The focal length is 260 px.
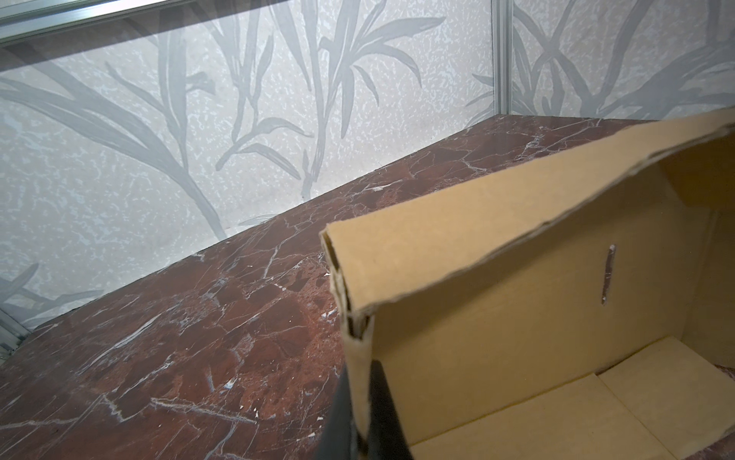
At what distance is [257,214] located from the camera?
1.961ft

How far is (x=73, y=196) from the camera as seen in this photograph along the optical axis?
1.518 feet

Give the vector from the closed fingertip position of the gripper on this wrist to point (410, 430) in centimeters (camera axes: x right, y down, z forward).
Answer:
(2.6, 5.6, 5.2)

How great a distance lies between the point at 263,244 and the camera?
0.479m

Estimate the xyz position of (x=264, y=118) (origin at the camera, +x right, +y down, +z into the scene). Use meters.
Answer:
(-0.213, -0.216, 0.542)

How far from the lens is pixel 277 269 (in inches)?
15.71

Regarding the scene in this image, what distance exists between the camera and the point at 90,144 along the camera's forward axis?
0.449m

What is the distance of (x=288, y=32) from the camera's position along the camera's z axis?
19.97 inches

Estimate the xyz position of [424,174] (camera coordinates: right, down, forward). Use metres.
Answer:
(0.119, -0.103, 0.528)

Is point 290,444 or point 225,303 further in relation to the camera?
point 225,303

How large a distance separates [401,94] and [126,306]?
687 mm

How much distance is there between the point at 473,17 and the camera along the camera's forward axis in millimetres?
640

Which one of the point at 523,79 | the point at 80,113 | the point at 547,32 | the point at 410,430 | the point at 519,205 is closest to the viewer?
the point at 519,205

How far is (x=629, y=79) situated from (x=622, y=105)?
4.4cm

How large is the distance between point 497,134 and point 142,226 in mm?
784

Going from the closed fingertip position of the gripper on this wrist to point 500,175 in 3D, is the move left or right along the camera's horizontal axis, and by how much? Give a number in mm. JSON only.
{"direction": "right", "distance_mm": 50}

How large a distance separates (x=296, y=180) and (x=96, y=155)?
34.9 cm

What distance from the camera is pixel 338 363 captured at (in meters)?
0.241

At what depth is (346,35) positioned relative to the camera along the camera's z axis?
548mm

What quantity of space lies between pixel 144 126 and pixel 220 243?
0.235 meters

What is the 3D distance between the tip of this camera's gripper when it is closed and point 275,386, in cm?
19.0

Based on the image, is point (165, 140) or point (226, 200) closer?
point (165, 140)

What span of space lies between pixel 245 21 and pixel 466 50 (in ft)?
1.712

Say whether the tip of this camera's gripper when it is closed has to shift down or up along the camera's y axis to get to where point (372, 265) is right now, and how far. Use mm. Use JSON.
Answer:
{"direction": "up", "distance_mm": 41}

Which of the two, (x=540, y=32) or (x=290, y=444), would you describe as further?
(x=540, y=32)

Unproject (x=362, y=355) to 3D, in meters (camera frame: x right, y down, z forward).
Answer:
(-0.001, 0.033, 0.072)

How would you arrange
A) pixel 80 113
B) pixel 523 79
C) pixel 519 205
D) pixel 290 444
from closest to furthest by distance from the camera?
1. pixel 519 205
2. pixel 290 444
3. pixel 80 113
4. pixel 523 79
